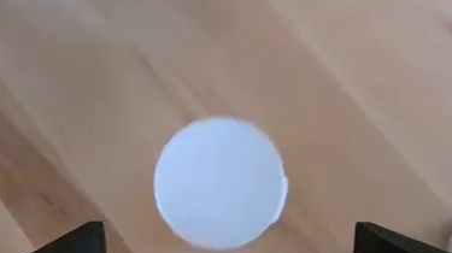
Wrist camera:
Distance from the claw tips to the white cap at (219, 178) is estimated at 1 in.
